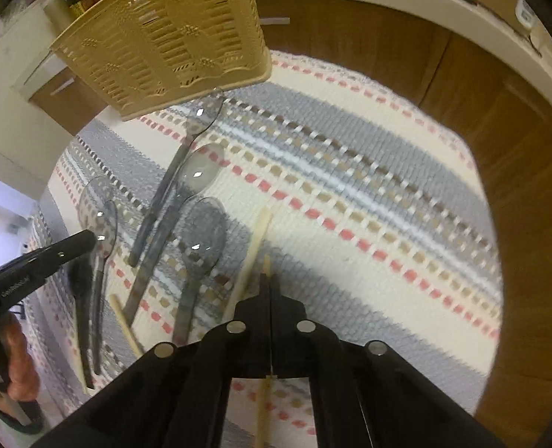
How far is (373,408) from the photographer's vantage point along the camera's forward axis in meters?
0.04

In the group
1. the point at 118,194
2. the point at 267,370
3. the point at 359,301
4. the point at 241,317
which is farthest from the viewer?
the point at 118,194

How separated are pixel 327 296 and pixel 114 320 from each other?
0.500 feet

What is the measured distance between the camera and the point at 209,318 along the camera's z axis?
0.12m

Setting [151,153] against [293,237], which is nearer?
[293,237]

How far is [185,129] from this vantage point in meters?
0.17

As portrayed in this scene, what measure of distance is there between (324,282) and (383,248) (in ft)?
0.13

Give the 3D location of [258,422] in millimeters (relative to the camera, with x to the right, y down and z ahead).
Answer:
(-9, 119, 99)

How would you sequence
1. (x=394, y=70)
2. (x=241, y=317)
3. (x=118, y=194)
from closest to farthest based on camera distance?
1. (x=241, y=317)
2. (x=118, y=194)
3. (x=394, y=70)

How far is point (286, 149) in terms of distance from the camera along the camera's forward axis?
14.5 cm

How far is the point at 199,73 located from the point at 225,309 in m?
0.18

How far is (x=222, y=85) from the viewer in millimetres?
168

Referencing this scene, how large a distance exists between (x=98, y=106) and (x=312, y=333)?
30.5 centimetres

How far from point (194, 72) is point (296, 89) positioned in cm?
8.5

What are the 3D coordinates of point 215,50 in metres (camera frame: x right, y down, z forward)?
(-0.045, -0.133, 0.132)

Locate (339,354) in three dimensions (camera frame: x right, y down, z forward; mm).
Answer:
(21, 42, 63)

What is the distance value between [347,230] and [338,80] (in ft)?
0.42

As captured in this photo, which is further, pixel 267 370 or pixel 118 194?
pixel 118 194

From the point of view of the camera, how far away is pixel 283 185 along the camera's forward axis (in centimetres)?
13.8

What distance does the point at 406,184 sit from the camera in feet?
0.41

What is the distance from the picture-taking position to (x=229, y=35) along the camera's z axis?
0.12 metres

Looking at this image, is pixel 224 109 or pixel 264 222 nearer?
pixel 264 222

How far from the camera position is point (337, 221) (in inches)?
5.01
